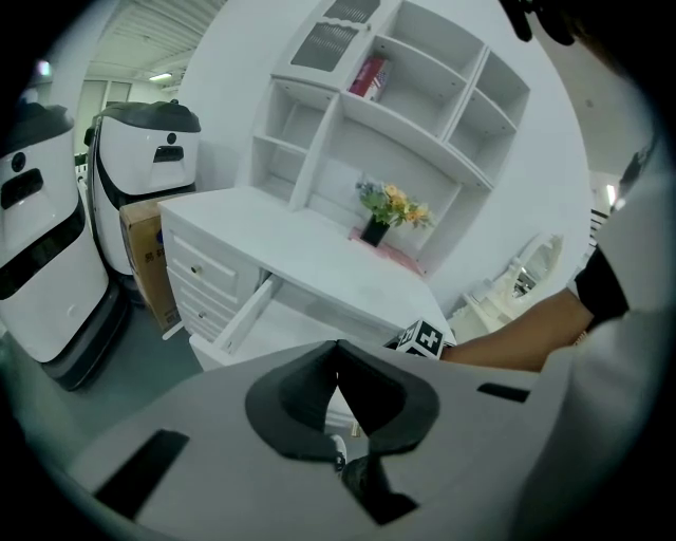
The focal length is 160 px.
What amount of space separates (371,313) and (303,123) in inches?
36.41

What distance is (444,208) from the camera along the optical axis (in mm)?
753

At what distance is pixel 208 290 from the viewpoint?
42.4 centimetres

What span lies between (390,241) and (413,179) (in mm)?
362

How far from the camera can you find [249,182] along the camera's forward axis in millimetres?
666

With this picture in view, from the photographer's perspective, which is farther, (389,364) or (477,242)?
(477,242)

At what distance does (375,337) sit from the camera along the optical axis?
480 mm

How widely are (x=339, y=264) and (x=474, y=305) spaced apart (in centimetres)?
103.5

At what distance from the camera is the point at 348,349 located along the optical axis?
0.304ft

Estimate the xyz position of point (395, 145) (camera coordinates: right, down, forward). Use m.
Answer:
(0.291, -0.602, 0.649)

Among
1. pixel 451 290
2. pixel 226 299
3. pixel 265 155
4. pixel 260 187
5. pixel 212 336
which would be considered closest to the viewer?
pixel 226 299

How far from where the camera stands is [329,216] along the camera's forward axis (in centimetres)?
85.4

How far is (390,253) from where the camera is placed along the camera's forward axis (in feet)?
2.569

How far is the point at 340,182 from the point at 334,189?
0.052 meters

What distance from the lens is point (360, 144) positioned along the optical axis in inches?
26.46

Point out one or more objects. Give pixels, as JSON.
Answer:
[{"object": "cardboard box", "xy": [143, 238]}]

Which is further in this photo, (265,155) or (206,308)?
(265,155)

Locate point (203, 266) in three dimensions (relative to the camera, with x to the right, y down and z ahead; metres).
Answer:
(-0.384, 0.000, 0.382)
